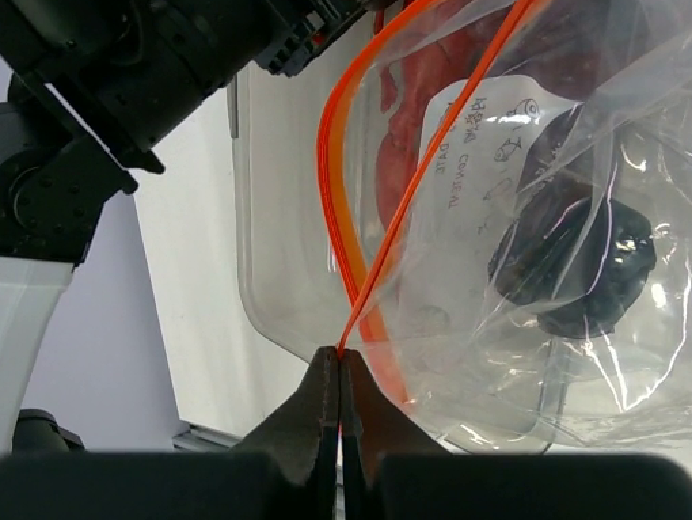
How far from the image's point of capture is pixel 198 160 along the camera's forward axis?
0.693m

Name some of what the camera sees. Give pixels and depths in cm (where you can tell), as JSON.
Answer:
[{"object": "zip-top bag", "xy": [639, 121], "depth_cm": 28.8}, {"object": "zipper", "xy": [337, 217]}]

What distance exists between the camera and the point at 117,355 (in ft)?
2.872

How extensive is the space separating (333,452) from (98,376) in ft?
2.910

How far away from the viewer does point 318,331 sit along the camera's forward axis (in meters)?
0.441

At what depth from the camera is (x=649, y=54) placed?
280 mm

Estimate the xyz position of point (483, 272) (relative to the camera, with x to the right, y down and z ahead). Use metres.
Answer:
(0.085, 0.008, 0.329)

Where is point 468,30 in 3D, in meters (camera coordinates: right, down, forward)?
(0.073, -0.136, 0.322)

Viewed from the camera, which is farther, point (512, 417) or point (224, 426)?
point (224, 426)

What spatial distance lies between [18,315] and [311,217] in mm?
267

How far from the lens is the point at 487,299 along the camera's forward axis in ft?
1.081

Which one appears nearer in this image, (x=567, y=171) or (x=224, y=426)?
(x=567, y=171)

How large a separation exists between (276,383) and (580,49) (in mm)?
482

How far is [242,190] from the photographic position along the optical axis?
0.453 metres

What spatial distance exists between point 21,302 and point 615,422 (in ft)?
1.168

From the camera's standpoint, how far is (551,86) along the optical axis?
11.57 inches

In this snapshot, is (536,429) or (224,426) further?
(224,426)

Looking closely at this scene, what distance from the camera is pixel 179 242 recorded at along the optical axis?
0.771 metres
